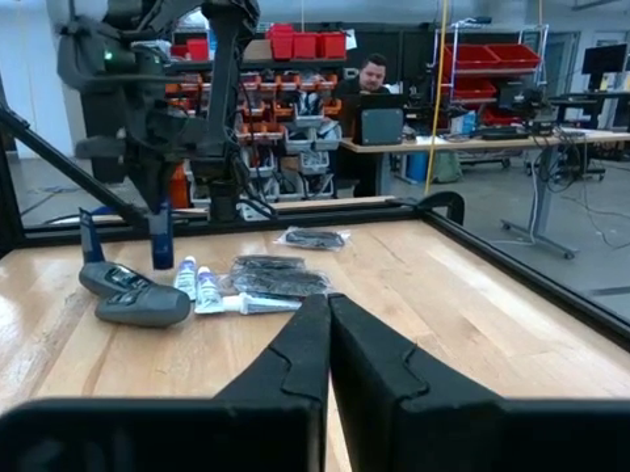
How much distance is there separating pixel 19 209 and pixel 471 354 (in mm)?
707

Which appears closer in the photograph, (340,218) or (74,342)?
(74,342)

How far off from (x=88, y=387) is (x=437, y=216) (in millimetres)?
620

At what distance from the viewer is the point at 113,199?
68.5cm

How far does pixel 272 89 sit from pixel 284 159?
1.242 ft

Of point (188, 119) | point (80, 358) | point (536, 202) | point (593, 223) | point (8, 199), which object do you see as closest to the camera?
point (80, 358)

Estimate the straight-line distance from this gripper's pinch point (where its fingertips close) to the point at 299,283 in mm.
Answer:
406

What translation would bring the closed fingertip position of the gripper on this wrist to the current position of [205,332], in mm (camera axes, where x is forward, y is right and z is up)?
(332, -118, -82)

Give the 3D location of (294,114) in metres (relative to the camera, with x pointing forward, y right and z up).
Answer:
(2.280, -0.112, 0.646)

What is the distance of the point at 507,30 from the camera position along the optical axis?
5105mm

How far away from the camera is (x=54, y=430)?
3.4cm

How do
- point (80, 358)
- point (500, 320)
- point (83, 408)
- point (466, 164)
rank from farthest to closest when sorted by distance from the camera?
point (466, 164), point (500, 320), point (80, 358), point (83, 408)

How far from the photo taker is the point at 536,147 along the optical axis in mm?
2541

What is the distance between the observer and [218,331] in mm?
445

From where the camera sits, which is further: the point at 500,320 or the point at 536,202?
the point at 536,202

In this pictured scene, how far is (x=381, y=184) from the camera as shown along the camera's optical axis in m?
2.727

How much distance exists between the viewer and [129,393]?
34.9 cm

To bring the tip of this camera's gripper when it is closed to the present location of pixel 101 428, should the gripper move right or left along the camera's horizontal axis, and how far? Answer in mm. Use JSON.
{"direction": "left", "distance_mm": 20}

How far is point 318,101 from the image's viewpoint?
7.501 feet

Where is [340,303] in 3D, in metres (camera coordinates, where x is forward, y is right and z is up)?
(0.099, 0.006, -0.016)

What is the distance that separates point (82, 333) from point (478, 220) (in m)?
3.417

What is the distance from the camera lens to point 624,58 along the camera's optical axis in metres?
4.732

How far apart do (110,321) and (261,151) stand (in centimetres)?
201.4

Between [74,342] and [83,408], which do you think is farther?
[74,342]

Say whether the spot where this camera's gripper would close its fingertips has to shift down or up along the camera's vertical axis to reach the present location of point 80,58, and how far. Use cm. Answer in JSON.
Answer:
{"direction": "up", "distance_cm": 20.9}

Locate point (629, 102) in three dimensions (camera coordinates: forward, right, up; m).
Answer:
(4.694, 3.272, 1.392)

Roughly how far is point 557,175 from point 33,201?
4099 mm
